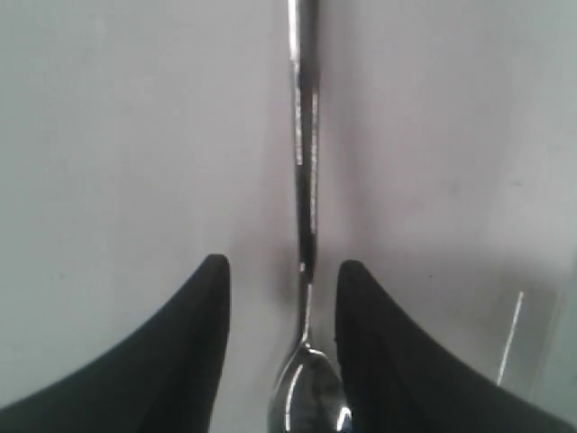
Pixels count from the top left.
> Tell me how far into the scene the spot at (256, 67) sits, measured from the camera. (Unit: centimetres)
about 14.0 centimetres
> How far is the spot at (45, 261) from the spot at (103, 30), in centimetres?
about 7.4 centimetres
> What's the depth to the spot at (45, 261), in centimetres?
about 14.3 centimetres
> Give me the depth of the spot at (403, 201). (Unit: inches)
about 6.2 inches
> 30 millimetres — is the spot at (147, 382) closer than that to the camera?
no
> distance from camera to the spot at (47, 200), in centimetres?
about 13.9 centimetres
